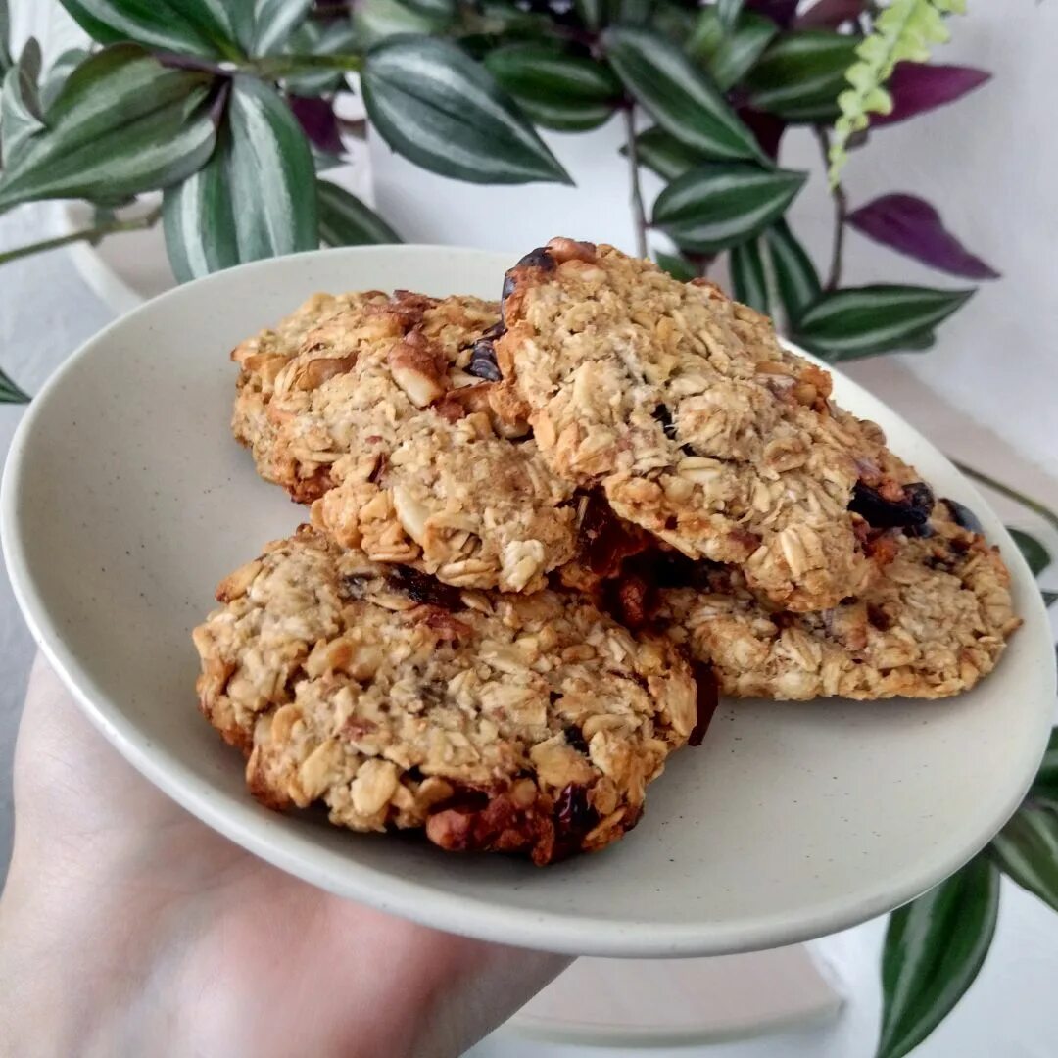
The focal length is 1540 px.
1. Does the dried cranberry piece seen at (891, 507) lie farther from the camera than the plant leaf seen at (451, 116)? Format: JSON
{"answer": false}
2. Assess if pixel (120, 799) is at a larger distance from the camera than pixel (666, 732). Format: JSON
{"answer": true}
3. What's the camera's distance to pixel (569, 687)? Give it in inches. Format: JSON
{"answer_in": 9.8}
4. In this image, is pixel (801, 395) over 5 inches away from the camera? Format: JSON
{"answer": true}
